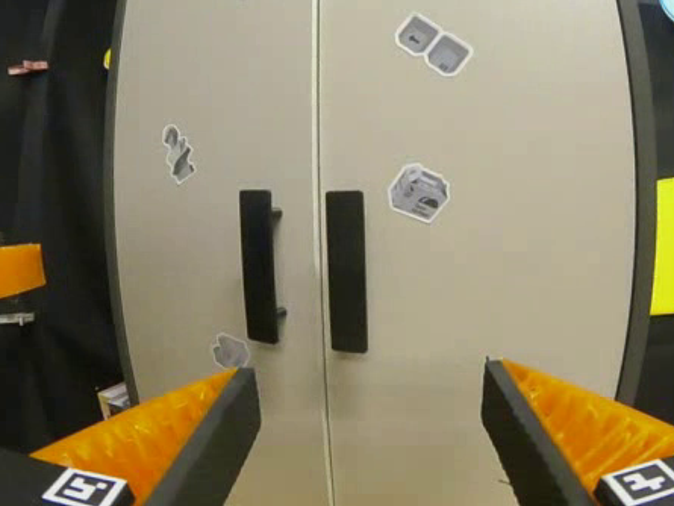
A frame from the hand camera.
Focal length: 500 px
Does the camera see the surface at (296, 226) from a shorter distance than the surface at (536, 212)? (yes/no) No.
camera to the surface at (632, 361) longer than camera to the surface at (3, 414)? (yes/no) No.
Any idea how far the surface at (536, 212) is from the surface at (296, 226) (centimetres)? Roughly is fine. As the crow flies, the surface at (536, 212) to the surface at (296, 226) is 20 cm.
